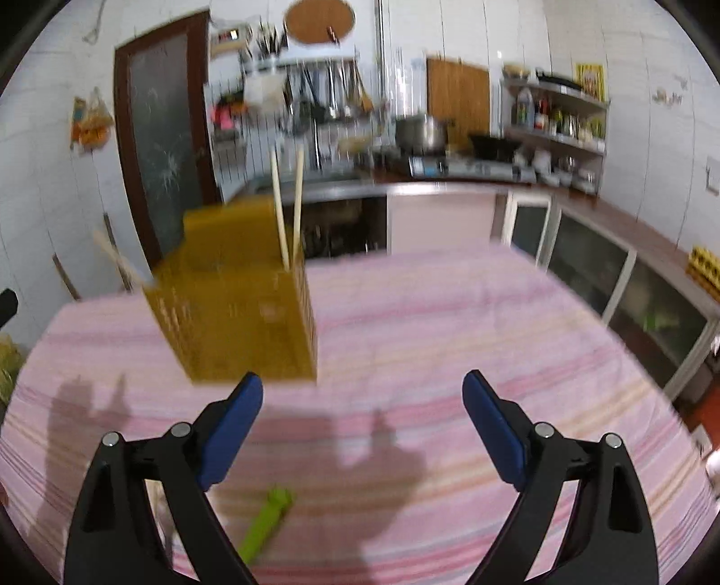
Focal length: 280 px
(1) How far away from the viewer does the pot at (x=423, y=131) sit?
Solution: 99.7 cm
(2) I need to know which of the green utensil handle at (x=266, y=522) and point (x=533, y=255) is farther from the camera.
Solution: Point (x=533, y=255)
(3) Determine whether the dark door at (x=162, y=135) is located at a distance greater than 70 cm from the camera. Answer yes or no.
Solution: Yes
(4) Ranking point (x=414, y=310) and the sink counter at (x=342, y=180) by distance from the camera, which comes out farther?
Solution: The sink counter at (x=342, y=180)
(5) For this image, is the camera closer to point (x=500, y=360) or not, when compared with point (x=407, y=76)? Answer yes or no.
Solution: Yes
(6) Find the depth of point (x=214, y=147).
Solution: 116.8 cm
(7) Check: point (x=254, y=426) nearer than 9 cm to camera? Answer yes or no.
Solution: No
